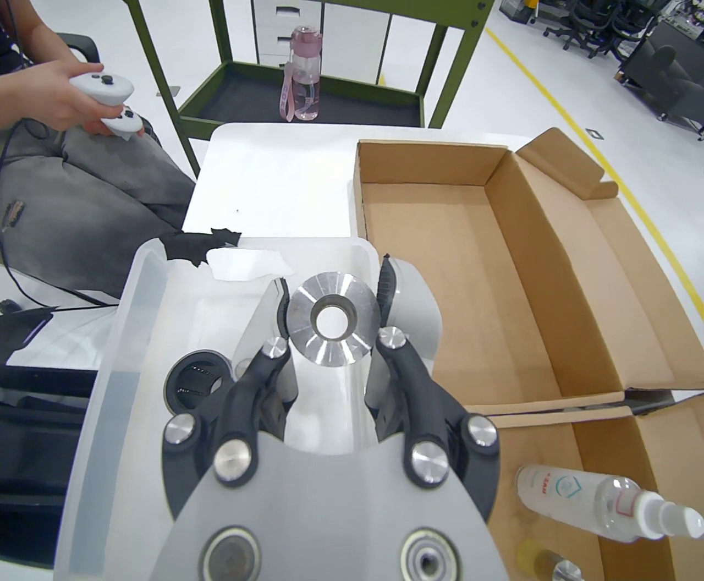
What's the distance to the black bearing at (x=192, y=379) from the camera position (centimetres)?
Approx. 19.9 centimetres
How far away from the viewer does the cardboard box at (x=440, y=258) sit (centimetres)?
Approx. 33.5 centimetres
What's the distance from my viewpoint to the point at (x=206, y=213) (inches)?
Approx. 14.0 inches
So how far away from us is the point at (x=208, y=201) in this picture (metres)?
Approx. 0.365 metres
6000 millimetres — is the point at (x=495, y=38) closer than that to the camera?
Yes
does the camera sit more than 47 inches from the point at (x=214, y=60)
Yes
